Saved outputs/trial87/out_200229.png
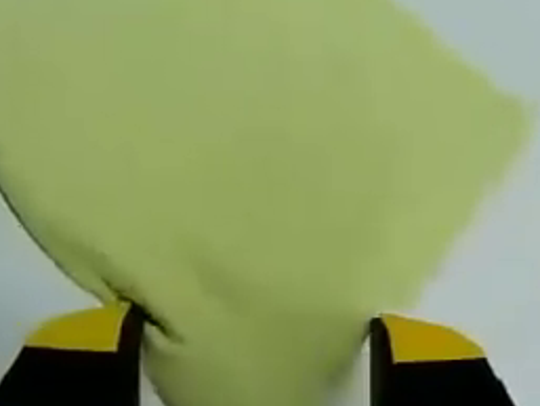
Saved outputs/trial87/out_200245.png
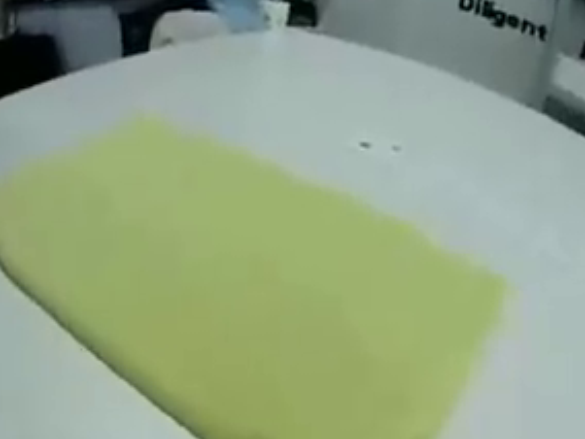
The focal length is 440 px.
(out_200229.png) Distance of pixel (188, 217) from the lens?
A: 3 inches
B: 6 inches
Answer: B
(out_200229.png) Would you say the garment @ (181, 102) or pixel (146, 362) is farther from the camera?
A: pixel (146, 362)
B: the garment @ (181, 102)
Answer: B
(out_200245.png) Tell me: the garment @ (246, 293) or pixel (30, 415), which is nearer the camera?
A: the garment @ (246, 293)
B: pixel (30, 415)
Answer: B
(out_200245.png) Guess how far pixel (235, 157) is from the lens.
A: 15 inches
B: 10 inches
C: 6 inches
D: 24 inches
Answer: A
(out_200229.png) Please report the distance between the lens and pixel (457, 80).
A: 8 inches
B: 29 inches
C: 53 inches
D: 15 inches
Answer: A
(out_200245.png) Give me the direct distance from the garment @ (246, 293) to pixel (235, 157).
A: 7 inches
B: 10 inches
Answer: A
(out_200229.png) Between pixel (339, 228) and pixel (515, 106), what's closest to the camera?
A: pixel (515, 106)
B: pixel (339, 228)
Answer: B
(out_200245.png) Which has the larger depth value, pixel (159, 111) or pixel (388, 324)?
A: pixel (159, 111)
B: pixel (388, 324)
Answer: A
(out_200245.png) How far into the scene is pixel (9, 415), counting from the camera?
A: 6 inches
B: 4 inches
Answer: A
